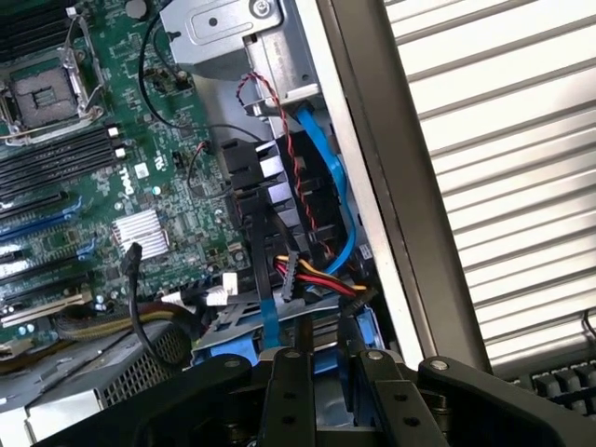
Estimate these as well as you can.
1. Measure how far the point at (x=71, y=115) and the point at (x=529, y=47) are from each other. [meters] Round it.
Roughly 0.46 m.
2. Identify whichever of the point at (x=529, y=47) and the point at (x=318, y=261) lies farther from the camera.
Probably the point at (x=529, y=47).
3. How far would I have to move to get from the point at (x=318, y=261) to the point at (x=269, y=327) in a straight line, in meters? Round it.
Somewhere around 0.10 m.
